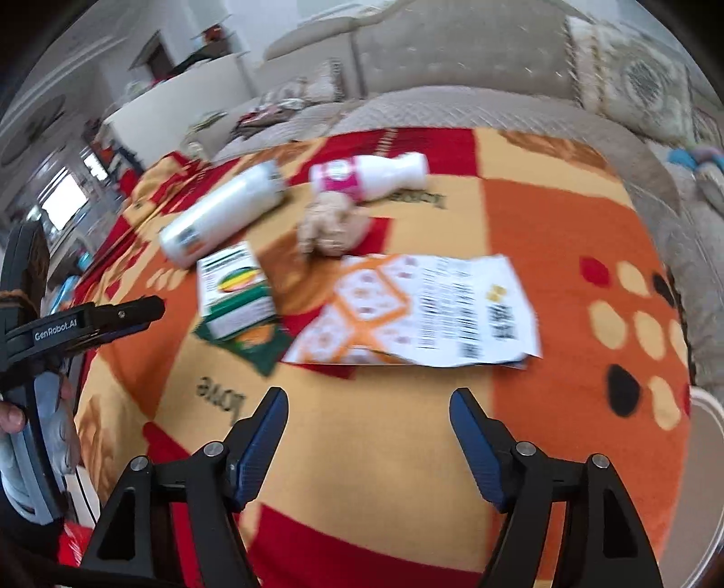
What's the camera depth reading for point (513, 481)?
Answer: 62 millimetres.
Which of point (288, 555) and point (290, 103) is at the greater distance from the camera?
Answer: Point (290, 103).
Next: point (565, 334) or point (168, 374), which is closer to the camera?
Answer: Point (565, 334).
Looking at this photo, is point (397, 98) or point (387, 143) farther from where the picture was taken?
Answer: Point (397, 98).
Between point (288, 555) and point (168, 374), what's the distance?
Answer: 190 millimetres.
